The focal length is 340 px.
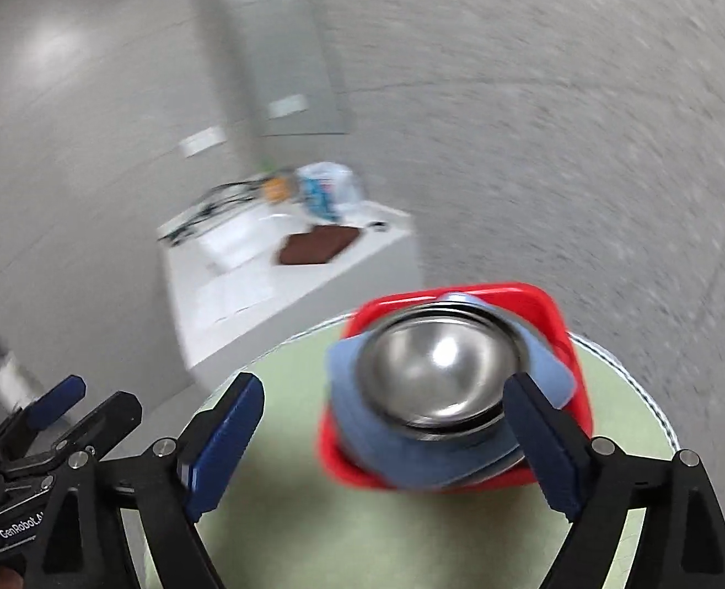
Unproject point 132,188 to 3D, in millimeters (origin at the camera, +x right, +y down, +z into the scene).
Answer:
(-1075, -478, 1246)

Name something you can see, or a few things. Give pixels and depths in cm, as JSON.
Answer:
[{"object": "brown cloth", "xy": [317, 245], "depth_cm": 83.7}, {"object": "blue plate", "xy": [388, 445], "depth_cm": 22.7}, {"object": "round green table", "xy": [388, 555], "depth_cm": 22.9}, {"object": "red tray", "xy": [548, 306], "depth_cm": 30.6}]

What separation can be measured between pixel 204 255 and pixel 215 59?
1.008 meters

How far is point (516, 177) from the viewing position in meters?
0.481

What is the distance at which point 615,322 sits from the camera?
444 mm

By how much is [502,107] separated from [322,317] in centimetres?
56.3

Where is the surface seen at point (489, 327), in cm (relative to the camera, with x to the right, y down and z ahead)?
(11.0, 2.9, 27.9)

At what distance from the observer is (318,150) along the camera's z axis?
100.1cm

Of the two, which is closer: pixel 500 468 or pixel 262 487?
pixel 500 468

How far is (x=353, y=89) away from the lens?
0.685m

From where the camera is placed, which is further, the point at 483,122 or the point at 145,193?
the point at 145,193

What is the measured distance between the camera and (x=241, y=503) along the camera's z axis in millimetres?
294

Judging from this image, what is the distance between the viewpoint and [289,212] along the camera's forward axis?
1148 millimetres

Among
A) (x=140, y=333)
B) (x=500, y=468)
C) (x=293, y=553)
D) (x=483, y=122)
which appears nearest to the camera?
(x=500, y=468)

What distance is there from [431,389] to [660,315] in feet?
1.334

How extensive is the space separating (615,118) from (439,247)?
50.9 centimetres

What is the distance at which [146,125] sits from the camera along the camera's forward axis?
3.846 ft

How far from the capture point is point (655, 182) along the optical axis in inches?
11.07
